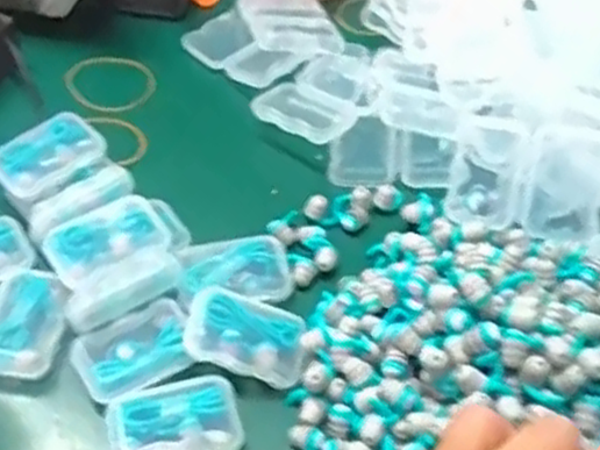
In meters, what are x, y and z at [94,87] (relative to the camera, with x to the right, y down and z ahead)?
(-0.126, -0.084, 0.514)

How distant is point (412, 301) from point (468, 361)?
1.59 inches

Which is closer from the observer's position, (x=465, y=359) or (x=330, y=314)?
(x=465, y=359)

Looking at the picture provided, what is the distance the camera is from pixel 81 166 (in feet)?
1.419

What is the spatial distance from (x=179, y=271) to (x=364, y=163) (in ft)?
0.432

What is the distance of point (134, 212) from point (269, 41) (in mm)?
155

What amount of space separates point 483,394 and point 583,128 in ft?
0.512

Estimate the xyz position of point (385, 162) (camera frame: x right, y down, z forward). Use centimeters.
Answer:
(4.8, -3.5, 47.6)

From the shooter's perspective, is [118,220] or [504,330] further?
[118,220]

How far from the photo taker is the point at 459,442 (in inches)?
11.73

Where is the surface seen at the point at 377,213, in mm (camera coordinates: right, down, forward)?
(41, -6, 454)

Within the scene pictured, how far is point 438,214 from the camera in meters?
0.444

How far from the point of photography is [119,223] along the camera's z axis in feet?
1.328

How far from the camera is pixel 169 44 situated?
1.858 ft

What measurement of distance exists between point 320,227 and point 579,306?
138 mm

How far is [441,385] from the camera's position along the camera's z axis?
0.355 m

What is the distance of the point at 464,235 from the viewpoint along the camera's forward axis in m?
0.422

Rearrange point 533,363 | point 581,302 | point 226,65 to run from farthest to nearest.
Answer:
point 226,65 > point 581,302 > point 533,363

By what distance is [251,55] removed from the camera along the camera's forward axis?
0.532m

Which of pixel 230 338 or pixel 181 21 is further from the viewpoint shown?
pixel 181 21

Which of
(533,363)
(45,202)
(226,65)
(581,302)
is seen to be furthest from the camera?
(226,65)

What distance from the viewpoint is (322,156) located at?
0.480 m

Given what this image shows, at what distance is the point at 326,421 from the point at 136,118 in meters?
0.285
